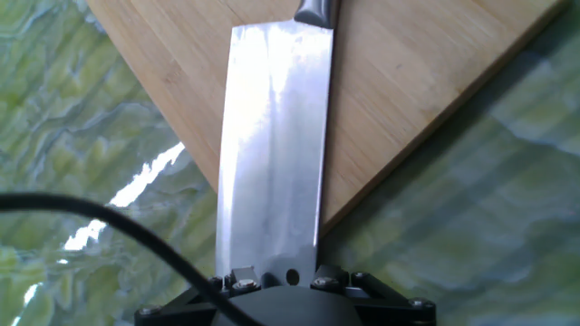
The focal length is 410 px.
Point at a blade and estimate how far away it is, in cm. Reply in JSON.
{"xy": [281, 52], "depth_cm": 26.7}
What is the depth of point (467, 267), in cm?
22.6
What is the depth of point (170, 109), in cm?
32.3
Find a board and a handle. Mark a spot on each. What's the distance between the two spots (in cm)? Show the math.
Board: pixel (421, 49), depth ≈ 23.4 cm
Handle: pixel (321, 17), depth ≈ 25.2 cm
Offset across the image ≈ 6.1 cm
Depth offset = 25.2 - 23.4 = 1.8 cm
Straight-line distance = √(offset across the image² + depth offset²) = √(6.1² + 1.8²) = 6.4 cm
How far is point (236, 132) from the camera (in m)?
0.279
